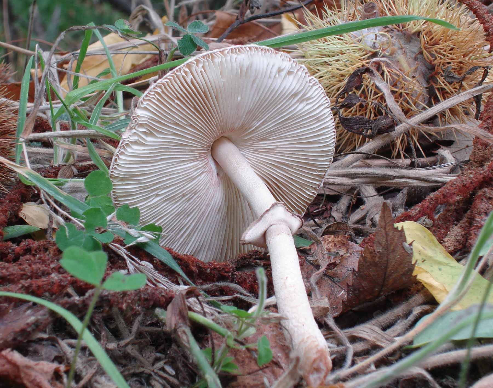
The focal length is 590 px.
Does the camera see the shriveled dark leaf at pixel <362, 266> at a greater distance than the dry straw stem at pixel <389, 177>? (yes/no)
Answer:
no
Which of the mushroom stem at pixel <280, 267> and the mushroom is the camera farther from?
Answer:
mushroom
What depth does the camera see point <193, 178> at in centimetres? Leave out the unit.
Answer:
24.7
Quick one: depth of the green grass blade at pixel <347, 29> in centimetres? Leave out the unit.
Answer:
22.7
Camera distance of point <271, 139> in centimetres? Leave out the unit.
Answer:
25.0
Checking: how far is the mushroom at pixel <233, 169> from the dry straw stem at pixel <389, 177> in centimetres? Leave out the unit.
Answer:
7.3
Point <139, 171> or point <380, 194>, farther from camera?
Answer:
point <380, 194>
